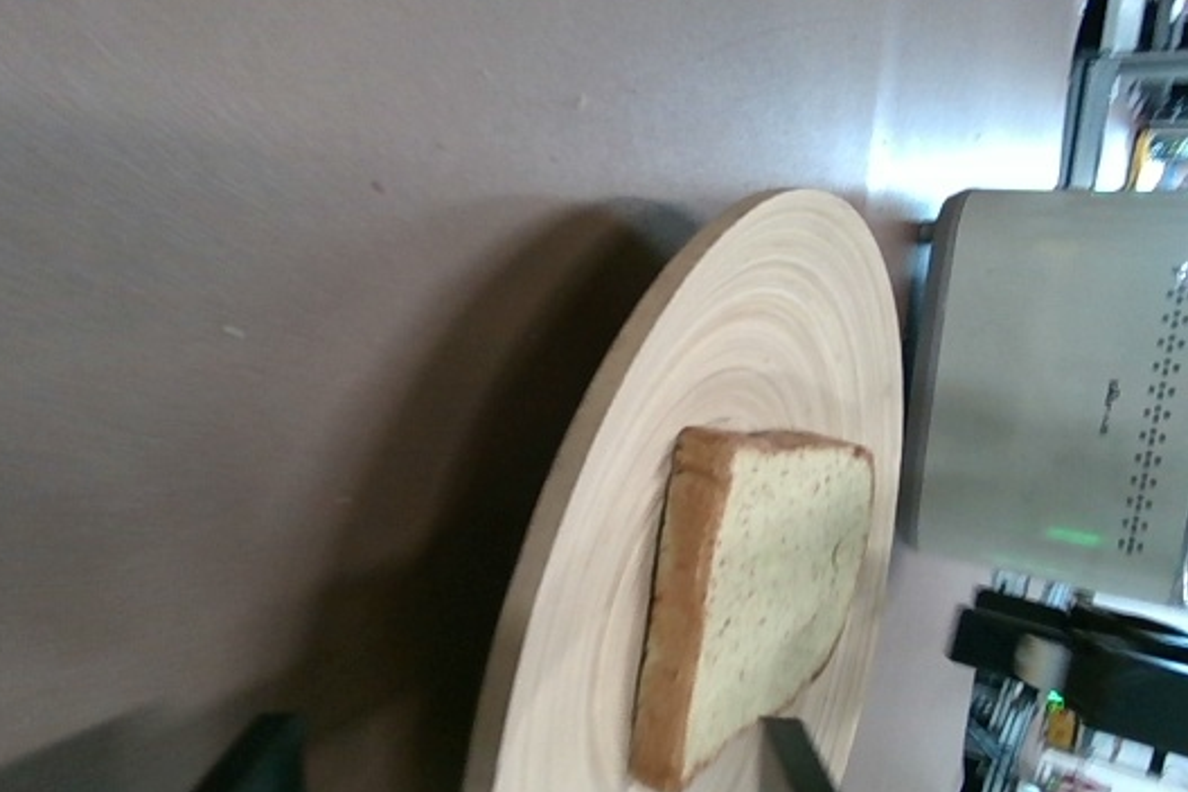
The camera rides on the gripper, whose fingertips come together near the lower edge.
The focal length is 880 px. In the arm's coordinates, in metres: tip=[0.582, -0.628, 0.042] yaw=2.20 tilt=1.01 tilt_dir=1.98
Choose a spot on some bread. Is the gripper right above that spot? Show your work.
Bread: pixel (769, 508)
Where the gripper would land: (503, 765)
Error right in the image ≈ 0.125 m
Error up in the image ≈ 0.013 m
Image right, in the arm's axes = (cos(yaw), sin(yaw)) = (cos(2.20), sin(2.20)) = (-0.589, 0.808)
Image up, in the arm's axes = (-sin(yaw), cos(yaw)) = (-0.808, -0.589)
Move = error right · image right + error up · image up = 0.125 · (-0.589, 0.808) + 0.013 · (-0.808, -0.589) = (-0.084, 0.093) m
Goal = tip + move = (0.582, -0.628) + (-0.084, 0.093) = (0.498, -0.535) m
Distance to move = √((-0.084)² + 0.093²) = 0.125 m
Lined up (within 0.02 m)? 0.125 ≥ 0.02, so no
